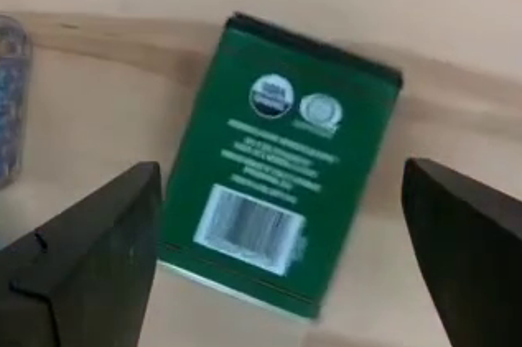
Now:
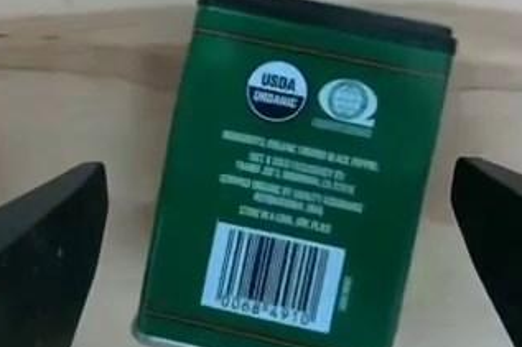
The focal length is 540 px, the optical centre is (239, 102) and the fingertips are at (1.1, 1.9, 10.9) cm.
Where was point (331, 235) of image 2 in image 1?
[295, 205]
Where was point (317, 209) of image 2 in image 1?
[287, 185]
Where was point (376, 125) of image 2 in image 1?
[338, 130]
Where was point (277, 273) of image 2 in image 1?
[252, 227]
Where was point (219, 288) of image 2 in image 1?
[209, 231]
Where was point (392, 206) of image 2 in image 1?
[342, 190]
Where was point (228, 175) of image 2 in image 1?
[227, 151]
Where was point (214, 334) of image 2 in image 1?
[201, 264]
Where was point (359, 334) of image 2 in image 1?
[305, 279]
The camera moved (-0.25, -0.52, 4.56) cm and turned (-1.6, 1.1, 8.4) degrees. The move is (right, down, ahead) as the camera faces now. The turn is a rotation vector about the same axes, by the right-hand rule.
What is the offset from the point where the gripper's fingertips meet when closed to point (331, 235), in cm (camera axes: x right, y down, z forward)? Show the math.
Match in image 1: (295, 205)
Lens distortion: small
Without the rotation = (295, 205) rotated by (1.6, -1.1, -8.4) degrees = (298, 181)
Disparity in y = 181 - 235 = -54 px
Pixels from centre = 181 - 102 = 79 px
Depth = (focal length * move down - pixels from centre * move ahead) / disparity = (540 * (-0.52) - 79 * 4.56) / (-54) = (-280.8 - 360.24) / (-54) = -641.04 / (-54) = 11.9 cm
Right of the camera = (x - centre x) * depth / focal length = (331 - 239) * 11.9 / 540 = 2.0 cm
Down from the camera = (y - centre y) * depth / focal length = (235 - 102) * 11.9 / 540 = 2.9 cm
Offset = (right, down, depth) - fingertips = (2.0, 2.9, 11.9) - (1.1, 1.9, 10.9) = (0.9, 1.0, 1.0) cm
If I closed now, would that point be between the fingertips? maybe
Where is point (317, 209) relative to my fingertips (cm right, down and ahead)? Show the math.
Match in image 1: (287, 185)
Lens distortion: small
Without the rotation = (287, 185) rotated by (1.6, -1.1, -8.4) degrees = (287, 162)
Disparity in y = 162 - 209 = -47 px
Pixels from centre = 162 - 102 = 60 px
Depth = (focal length * move down - pixels from centre * move ahead) / disparity = (540 * (-0.52) - 60 * 4.56) / (-47) = (-280.8 - 273.6) / (-47) = -554.4 / (-47) = 11.8 cm
Right of the camera = (x - centre x) * depth / focal length = (317 - 239) * 11.8 / 540 = 1.7 cm
Down from the camera = (y - centre y) * depth / focal length = (209 - 102) * 11.8 / 540 = 2.3 cm
Offset = (right, down, depth) - fingertips = (1.7, 2.3, 11.8) - (1.1, 1.9, 10.9) = (0.6, 0.4, 0.9) cm
If I closed now, would that point be between the fingertips? maybe
